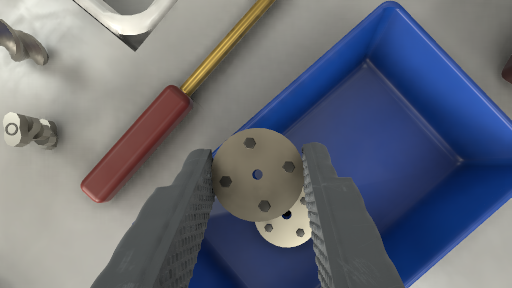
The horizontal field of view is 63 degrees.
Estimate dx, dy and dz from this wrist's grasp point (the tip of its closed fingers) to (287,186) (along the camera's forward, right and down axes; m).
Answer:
(-0.012, 0.013, 0.008)

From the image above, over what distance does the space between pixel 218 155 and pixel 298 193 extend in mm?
42

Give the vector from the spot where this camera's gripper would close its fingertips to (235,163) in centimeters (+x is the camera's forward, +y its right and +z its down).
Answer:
(-1.0, -1.1, -0.3)

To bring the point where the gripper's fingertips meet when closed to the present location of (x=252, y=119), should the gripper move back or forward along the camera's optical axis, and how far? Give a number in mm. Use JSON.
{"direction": "forward", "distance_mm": 27}

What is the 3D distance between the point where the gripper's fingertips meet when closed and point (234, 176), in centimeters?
1.6

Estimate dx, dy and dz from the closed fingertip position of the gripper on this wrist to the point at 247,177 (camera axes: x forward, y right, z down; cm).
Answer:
(-1.1, -0.5, 0.4)

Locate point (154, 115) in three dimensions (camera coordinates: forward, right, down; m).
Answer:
(0.293, -0.071, -0.020)

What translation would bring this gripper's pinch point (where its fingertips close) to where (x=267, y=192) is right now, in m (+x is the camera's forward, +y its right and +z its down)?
(-0.012, 0.004, 0.010)

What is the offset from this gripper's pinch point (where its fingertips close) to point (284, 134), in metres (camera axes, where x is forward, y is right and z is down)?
(0.096, 0.019, -0.019)

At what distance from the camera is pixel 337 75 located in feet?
0.940

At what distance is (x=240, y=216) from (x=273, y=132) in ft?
0.139

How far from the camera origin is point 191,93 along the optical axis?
0.993 feet

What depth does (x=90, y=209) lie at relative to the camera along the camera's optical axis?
1.031ft

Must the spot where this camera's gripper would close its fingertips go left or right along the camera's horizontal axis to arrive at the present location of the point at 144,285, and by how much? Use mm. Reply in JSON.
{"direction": "left", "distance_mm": 29}

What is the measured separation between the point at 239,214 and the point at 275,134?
0.041 metres

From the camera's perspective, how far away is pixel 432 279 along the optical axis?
0.967ft

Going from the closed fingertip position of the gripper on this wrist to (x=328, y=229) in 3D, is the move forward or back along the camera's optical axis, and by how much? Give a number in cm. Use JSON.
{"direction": "back", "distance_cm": 8.4}

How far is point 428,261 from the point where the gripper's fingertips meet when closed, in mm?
106

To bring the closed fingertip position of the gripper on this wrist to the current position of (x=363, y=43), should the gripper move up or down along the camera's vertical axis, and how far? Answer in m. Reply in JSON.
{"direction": "up", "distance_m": 0.076}

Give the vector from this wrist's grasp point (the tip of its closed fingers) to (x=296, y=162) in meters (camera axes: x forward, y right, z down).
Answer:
(-0.012, 0.018, -0.004)
